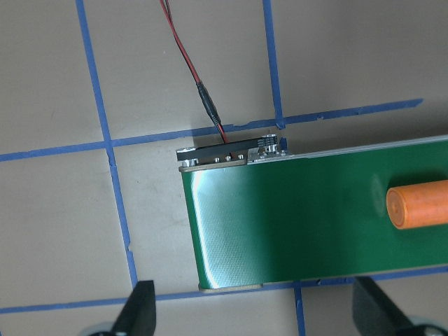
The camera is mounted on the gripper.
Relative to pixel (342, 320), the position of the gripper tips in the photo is higher.
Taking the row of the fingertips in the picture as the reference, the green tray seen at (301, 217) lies above it.
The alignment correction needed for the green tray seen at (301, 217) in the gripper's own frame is 7.5 centimeters right and 2.5 centimeters down.
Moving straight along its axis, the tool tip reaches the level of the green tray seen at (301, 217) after 22.5 centimeters.
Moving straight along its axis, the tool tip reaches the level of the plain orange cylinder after 19.0 centimeters.
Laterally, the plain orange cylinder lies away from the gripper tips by 19.0 centimeters right.
